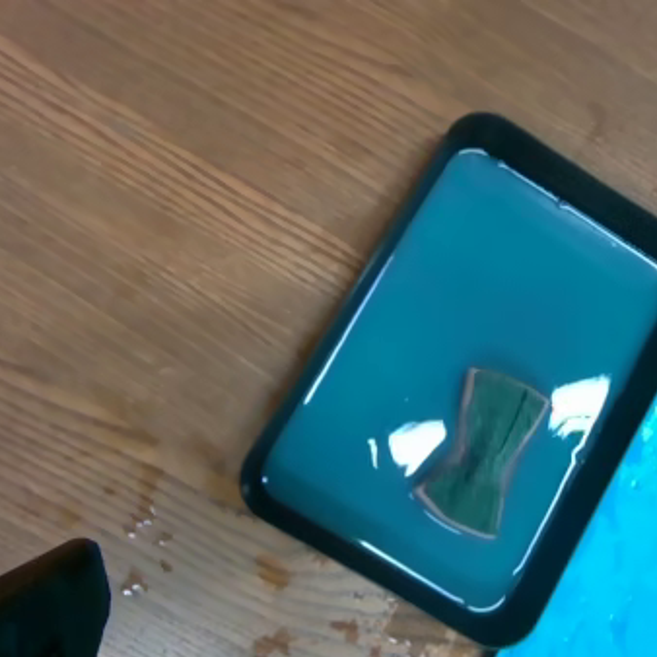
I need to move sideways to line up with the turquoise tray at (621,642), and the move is 129 millimeters to the right.
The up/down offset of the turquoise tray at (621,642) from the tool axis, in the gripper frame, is 265 millimeters down.
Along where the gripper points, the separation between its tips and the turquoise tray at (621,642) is 202 millimeters.
